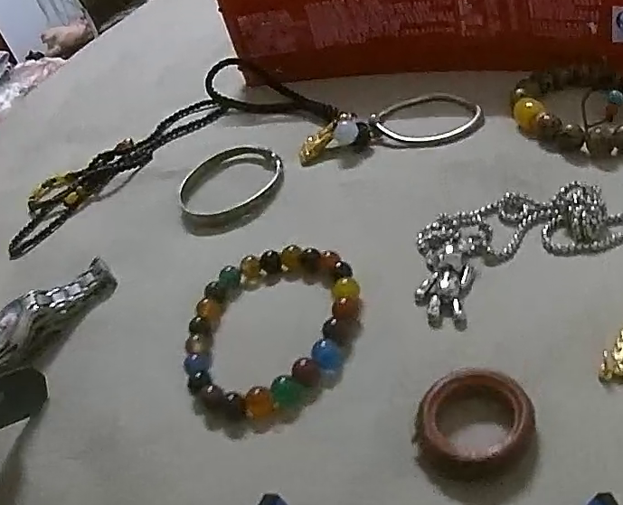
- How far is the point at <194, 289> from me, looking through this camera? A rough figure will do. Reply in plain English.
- The point at <194, 289> appears at a camera distance of 21 centimetres.
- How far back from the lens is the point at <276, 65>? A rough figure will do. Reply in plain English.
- Seen from the camera, the point at <276, 65> lies at a depth of 32 centimetres.
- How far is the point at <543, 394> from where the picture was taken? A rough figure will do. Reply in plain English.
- The camera is separated from the point at <543, 394> by 13 centimetres.
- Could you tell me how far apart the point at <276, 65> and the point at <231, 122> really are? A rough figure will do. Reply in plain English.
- Measured point to point, the point at <276, 65> and the point at <231, 122> are 5 centimetres apart.
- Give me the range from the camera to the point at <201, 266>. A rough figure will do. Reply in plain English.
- Relative to the camera, the point at <201, 266> sits at a depth of 21 centimetres.
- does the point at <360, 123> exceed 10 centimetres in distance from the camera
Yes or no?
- yes
